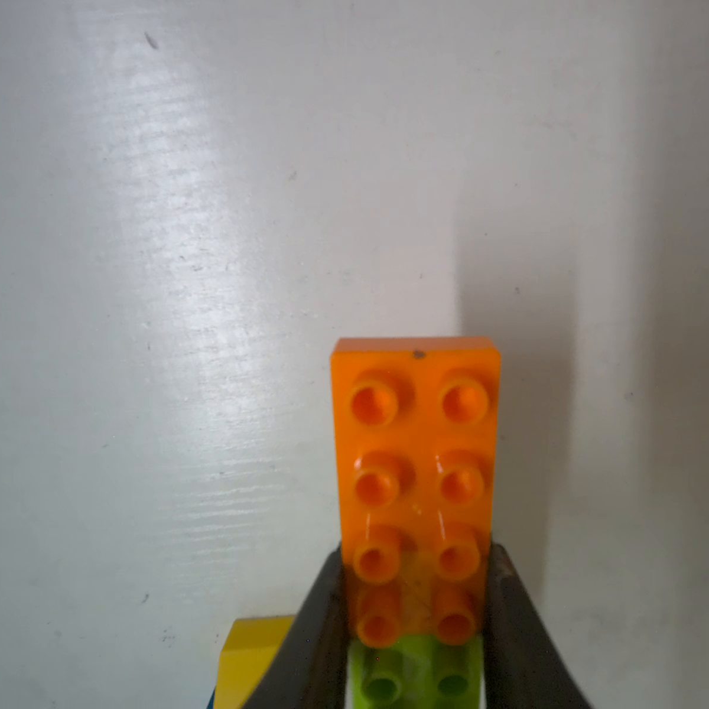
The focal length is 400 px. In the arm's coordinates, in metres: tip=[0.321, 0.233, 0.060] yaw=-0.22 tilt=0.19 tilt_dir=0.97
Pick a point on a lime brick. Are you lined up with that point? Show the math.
Lime brick: at (414, 675)
Going straight down, the gripper lands at: (407, 576)
Offset right in the image ≈ 0.001 m
Offset up in the image ≈ -0.018 m
Image right, in the arm's axes = (cos(yaw), sin(yaw)) = (cos(-0.22), sin(-0.22)) = (0.976, -0.218)
Image up, in the arm's axes = (-sin(yaw), cos(yaw)) = (0.218, 0.976)
Move = offset right * image right + offset up * image up = 0.001 * (0.976, -0.218) + (-0.018) * (0.218, 0.976) = (-0.003, -0.018) m
New position = tip + move = (0.321, 0.233) + (-0.003, -0.018) = (0.318, 0.215) m
Length of the move = sqrt((-0.003)^2 + (-0.018)^2) = 0.018 m
Lined up (within 0.02 m)? 0.018 < 0.02, so yes
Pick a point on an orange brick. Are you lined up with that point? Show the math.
Orange brick: at (414, 429)
Going straight down, the gripper lands at: (407, 576)
Offset right in the image ≈ 0.000 m
Offset up in the image ≈ 0.039 m
Image right, in the arm's axes = (cos(yaw), sin(yaw)) = (cos(-0.22), sin(-0.22)) = (0.976, -0.218)
Image up, in the arm's axes = (-sin(yaw), cos(yaw)) = (0.218, 0.976)
Move = offset right * image right + offset up * image up = 0.000 * (0.976, -0.218) + 0.039 * (0.218, 0.976) = (0.009, 0.038) m
New position = tip + move = (0.321, 0.233) + (0.009, 0.038) = (0.330, 0.271) m
Length of the move = sqrt(0.009^2 + 0.038^2) = 0.039 m
Lined up (within 0.02 m)? 0.039 >= 0.02, so no
